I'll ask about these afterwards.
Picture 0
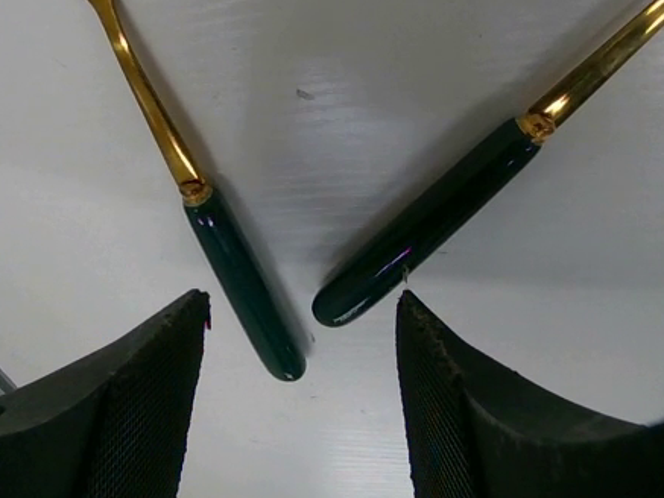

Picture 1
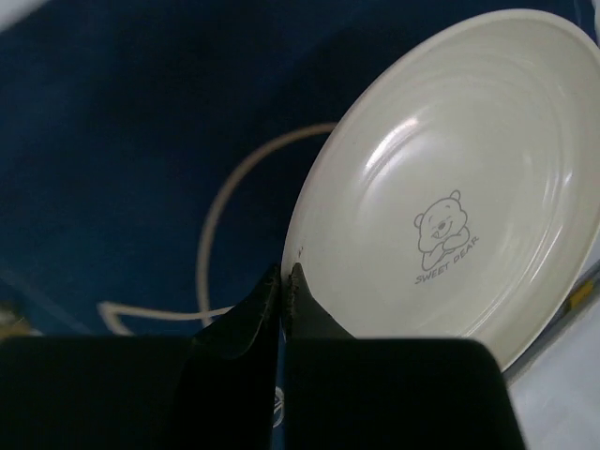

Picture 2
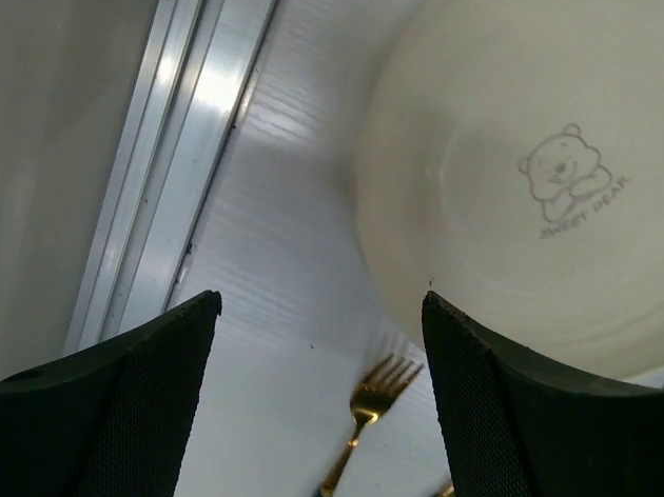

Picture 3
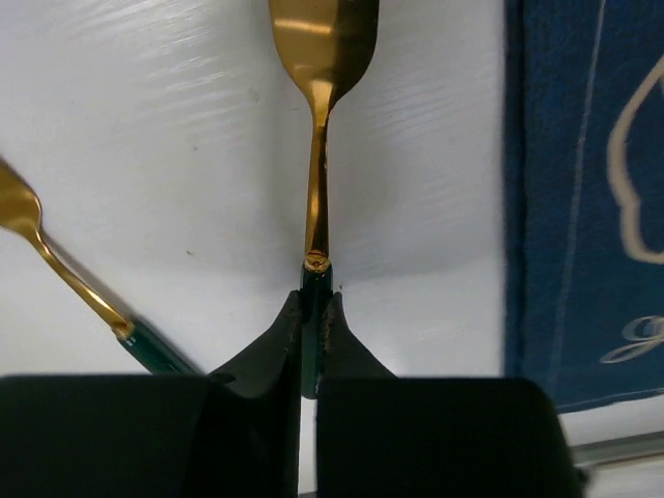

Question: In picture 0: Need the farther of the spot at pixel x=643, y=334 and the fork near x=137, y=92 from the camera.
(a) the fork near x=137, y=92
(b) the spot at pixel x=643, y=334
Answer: b

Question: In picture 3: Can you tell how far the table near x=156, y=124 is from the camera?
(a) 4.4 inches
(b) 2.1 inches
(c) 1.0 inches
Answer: a

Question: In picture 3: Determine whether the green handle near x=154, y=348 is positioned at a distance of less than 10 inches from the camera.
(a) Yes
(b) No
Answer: a

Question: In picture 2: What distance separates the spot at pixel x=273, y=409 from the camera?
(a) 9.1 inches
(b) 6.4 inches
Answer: a

